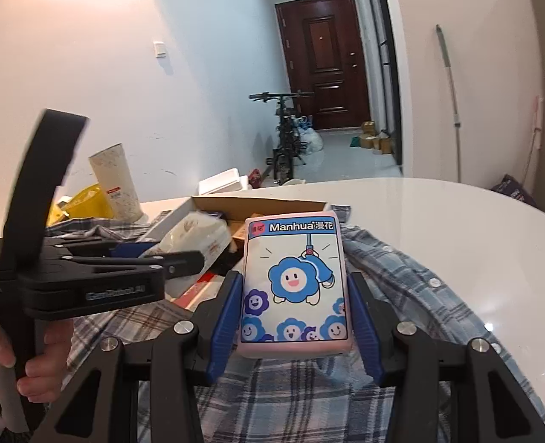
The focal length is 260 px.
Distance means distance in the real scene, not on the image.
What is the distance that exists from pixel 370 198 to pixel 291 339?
0.360 meters

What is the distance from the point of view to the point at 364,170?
2373mm

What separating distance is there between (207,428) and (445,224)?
367 mm

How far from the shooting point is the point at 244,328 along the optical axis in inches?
4.08

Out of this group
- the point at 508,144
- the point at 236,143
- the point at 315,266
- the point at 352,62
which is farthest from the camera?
the point at 352,62

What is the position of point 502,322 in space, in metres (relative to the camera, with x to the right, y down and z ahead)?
(0.214, 0.101, 0.162)

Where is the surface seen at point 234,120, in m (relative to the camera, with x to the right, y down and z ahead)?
(-0.317, -0.814, 2.016)

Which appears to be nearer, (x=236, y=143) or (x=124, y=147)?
(x=124, y=147)

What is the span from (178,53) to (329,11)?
2.962m

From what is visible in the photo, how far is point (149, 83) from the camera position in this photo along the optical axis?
1077 millimetres

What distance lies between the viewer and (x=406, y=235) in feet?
1.025

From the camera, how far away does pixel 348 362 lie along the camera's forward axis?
17.2 cm

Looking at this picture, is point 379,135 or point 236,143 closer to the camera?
point 236,143

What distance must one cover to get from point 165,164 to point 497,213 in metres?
1.345

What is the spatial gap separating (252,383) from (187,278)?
9.6 centimetres

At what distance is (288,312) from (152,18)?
1.558 metres

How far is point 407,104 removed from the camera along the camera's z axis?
48.53 inches

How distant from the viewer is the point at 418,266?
0.831 ft

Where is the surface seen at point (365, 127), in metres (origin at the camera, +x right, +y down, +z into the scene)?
(1.175, -1.200, 3.048)

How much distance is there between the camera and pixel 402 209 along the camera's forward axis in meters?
0.365

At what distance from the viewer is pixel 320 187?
483mm

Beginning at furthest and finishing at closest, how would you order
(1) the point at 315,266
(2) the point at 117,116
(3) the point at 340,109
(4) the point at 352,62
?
(3) the point at 340,109 > (4) the point at 352,62 > (2) the point at 117,116 > (1) the point at 315,266

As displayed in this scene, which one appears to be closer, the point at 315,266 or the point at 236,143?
the point at 315,266
